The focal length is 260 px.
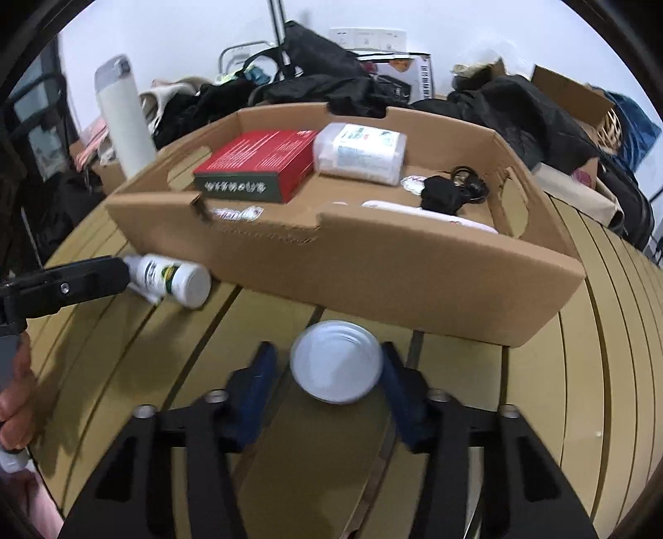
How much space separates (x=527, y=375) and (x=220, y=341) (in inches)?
7.22

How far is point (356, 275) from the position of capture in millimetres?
110

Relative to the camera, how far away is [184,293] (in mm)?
134

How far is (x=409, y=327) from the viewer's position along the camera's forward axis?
0.13 metres

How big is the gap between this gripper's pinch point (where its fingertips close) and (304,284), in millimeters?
37

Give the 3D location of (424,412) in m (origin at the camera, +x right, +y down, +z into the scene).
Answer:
(0.032, 0.044, 0.072)

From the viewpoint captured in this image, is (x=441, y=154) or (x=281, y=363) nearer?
(x=281, y=363)

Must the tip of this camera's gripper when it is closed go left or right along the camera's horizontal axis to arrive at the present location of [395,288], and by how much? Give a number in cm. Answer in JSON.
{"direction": "right", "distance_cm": 2.9}

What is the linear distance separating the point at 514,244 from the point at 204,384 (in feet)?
0.52

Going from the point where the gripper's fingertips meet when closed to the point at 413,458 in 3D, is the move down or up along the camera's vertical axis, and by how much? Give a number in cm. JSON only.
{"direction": "down", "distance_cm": 4.5}

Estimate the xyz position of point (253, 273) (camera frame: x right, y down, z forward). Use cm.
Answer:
(-4.1, -0.4, 13.9)

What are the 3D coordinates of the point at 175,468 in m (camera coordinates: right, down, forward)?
(-0.079, 0.098, 0.087)

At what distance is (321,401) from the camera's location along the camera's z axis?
4.44 inches

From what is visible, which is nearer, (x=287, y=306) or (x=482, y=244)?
(x=482, y=244)

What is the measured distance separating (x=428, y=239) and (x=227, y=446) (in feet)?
0.31

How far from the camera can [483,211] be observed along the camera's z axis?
0.20 m

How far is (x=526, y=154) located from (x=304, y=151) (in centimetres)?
30.2

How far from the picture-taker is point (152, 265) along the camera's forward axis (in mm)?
145

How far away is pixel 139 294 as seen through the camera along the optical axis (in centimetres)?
16.4

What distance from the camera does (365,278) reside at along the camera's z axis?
4.37 inches

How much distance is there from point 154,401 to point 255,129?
29.9 centimetres

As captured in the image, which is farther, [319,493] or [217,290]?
[217,290]

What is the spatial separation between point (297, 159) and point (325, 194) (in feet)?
0.13

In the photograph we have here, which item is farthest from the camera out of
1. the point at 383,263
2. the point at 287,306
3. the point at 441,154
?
the point at 441,154

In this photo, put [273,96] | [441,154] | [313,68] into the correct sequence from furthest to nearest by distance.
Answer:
[313,68], [273,96], [441,154]

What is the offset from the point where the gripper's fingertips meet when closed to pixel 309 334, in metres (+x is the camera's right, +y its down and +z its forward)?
(-0.010, -0.011, -0.010)

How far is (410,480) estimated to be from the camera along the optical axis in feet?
0.28
